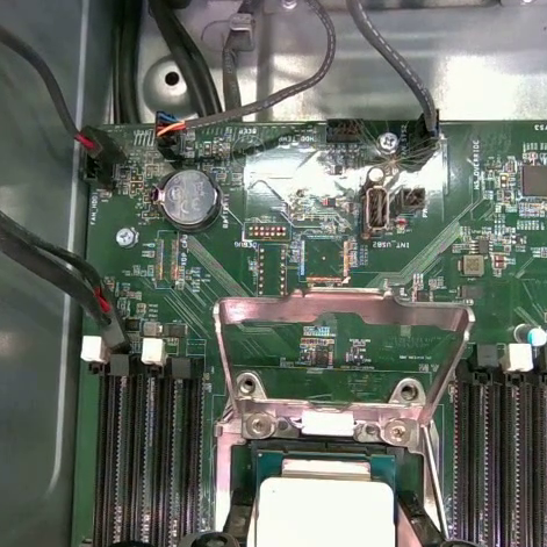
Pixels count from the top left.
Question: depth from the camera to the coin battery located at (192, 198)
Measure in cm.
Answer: Approximately 16.4 cm

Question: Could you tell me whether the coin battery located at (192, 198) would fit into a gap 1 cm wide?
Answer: No

